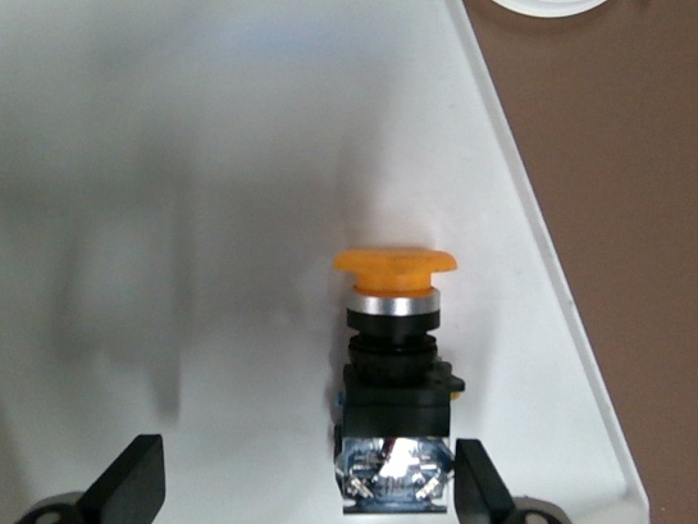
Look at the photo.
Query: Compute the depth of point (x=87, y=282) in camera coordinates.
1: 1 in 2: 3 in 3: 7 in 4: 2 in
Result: 3
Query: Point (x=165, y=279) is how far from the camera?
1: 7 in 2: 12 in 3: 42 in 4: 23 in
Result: 1
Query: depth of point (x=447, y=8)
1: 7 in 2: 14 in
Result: 1
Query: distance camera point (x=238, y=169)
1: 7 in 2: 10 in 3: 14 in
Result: 1
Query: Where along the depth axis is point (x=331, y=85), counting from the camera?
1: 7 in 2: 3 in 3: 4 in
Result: 1
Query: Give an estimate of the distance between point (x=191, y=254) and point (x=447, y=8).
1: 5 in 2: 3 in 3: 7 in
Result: 1
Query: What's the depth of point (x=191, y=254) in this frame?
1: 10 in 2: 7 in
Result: 2
